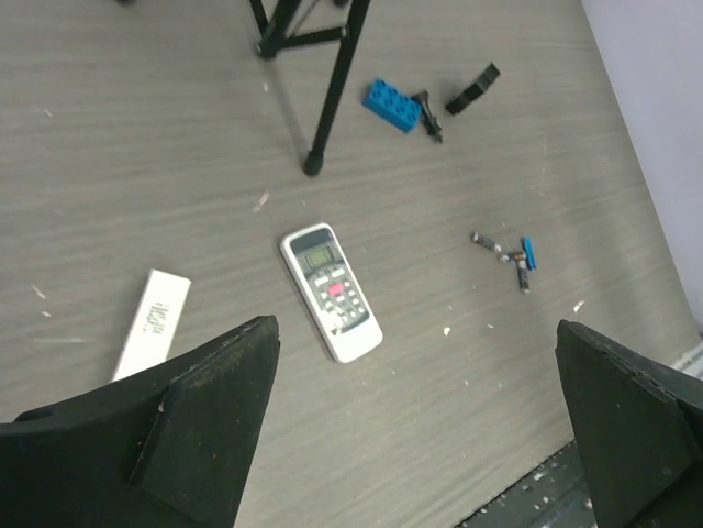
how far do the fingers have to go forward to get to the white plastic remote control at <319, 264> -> About 8.5 in along the axis.
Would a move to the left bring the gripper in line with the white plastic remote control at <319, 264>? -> yes
